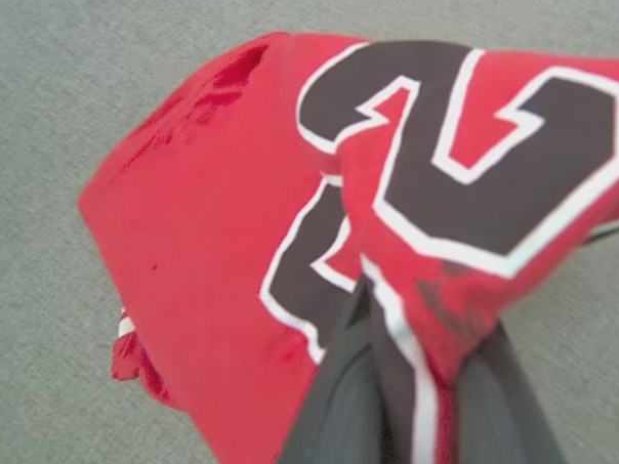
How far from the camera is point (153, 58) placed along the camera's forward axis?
28.8 cm

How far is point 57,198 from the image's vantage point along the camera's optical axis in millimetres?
270

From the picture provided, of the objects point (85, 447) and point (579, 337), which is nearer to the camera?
point (579, 337)

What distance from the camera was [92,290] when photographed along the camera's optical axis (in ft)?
0.821

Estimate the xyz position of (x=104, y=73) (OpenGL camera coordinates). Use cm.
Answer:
(-10.8, 8.6, -29.0)

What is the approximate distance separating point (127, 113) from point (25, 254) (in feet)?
0.275

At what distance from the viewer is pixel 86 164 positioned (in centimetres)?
27.3

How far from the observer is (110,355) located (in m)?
0.240

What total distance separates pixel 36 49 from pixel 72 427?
0.671 feet

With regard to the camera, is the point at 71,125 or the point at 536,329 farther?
the point at 71,125

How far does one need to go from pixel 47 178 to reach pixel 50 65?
71 millimetres

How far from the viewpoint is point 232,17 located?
0.290 metres

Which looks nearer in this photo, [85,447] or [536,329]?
[536,329]

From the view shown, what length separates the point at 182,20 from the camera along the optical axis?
29.5cm

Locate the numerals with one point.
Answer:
(523, 176)

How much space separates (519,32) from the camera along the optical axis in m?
0.258

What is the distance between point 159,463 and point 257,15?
0.229 metres

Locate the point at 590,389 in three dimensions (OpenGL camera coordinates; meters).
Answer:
(0.114, -0.066, -0.187)
